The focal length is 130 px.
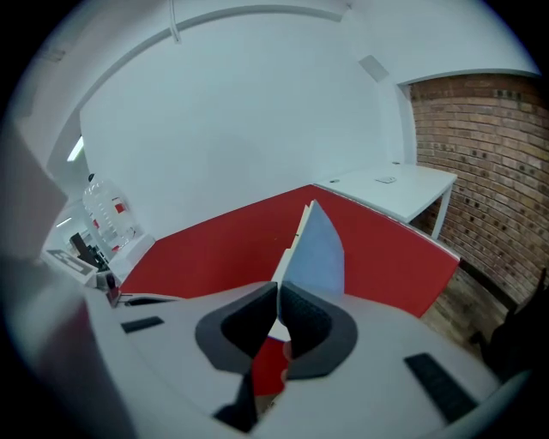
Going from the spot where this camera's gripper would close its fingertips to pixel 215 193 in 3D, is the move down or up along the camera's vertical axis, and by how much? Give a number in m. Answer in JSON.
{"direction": "up", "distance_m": 0.207}

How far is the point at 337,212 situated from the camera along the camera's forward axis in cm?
44.8

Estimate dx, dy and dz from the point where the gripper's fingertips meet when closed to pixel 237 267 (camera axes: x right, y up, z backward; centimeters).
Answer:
(-10.9, -8.7, -23.9)

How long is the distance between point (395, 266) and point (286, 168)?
0.712 m

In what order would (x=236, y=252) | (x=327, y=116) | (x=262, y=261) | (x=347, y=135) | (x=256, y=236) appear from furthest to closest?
(x=347, y=135) → (x=327, y=116) → (x=256, y=236) → (x=236, y=252) → (x=262, y=261)

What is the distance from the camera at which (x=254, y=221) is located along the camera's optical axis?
0.569 metres

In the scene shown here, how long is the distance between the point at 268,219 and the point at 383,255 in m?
0.420

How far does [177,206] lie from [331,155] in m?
1.054

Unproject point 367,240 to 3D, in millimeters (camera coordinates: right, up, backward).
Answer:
(230, -56, -292)

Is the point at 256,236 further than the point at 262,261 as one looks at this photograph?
Yes

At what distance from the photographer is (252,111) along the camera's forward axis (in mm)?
594

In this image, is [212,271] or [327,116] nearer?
[212,271]

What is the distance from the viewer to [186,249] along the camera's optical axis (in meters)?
0.510

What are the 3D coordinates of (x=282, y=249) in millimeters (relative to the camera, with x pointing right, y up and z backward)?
(13, -87, -366)

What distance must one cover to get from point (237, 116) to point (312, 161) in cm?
52.3

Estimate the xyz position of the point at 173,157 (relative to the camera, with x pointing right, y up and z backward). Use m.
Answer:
(-0.605, 0.358, -0.589)

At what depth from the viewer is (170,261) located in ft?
1.520

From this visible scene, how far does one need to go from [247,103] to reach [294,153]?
1.309 feet

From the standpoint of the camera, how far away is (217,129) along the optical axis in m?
0.594

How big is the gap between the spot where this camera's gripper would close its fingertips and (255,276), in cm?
22.0

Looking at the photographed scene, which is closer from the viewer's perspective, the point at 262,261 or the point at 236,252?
the point at 262,261

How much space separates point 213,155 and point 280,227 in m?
0.569

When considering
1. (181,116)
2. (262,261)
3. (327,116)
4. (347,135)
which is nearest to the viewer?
(262,261)

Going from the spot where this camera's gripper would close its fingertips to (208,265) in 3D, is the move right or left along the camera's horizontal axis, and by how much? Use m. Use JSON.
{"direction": "left", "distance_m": 0.224}

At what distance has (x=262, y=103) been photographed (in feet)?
1.916

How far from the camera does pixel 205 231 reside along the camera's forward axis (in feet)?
2.070

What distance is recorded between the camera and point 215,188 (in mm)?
714
